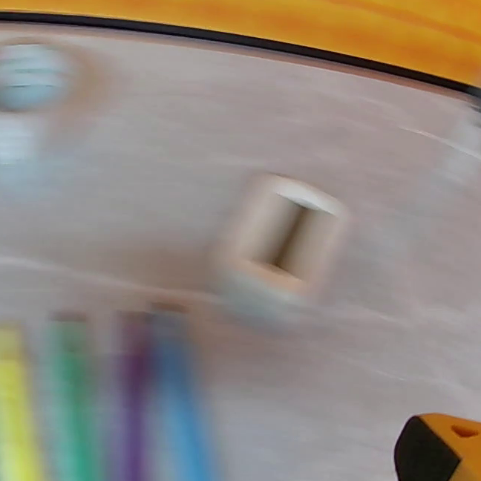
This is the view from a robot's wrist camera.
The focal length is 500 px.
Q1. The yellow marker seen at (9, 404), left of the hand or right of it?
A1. left

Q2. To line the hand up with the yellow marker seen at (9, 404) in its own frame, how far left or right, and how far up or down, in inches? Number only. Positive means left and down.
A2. (+3, +5)

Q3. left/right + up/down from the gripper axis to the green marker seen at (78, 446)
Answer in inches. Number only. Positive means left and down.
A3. (+2, +5)

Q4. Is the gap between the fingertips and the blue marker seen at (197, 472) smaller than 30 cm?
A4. yes

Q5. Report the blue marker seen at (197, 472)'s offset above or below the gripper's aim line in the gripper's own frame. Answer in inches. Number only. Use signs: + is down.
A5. +6

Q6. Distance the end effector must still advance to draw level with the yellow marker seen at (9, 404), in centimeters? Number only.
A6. 10

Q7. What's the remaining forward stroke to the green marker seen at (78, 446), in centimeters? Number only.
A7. 8

